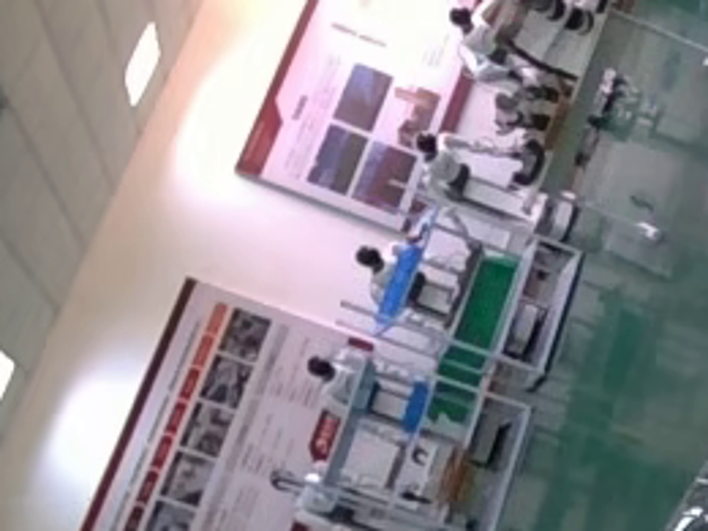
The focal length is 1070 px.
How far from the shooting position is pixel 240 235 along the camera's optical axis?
27.283 feet

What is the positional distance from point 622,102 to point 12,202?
3.949 meters

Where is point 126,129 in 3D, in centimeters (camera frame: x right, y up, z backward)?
(-164.8, 98.9, -839.1)

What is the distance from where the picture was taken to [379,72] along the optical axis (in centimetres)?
848.1

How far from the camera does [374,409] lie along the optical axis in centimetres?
661.8

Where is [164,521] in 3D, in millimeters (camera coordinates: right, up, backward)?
(-1336, -1836, -7787)

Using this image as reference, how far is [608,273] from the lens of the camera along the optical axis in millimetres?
6103

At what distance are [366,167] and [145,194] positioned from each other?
167.4cm

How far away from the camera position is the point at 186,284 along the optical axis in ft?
26.964

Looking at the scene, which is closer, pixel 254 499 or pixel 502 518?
pixel 502 518

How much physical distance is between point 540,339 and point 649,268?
150.8cm

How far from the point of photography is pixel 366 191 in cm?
828.4

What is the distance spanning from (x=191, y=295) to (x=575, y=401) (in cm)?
347.4

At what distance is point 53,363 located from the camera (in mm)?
8239

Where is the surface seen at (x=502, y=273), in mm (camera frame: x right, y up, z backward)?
(931, -52, -6653)

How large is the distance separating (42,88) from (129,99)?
139.9 centimetres

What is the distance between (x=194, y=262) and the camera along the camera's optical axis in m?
8.298

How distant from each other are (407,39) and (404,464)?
3.581 m

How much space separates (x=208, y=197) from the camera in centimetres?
841.8

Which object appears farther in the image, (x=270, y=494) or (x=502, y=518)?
(x=270, y=494)
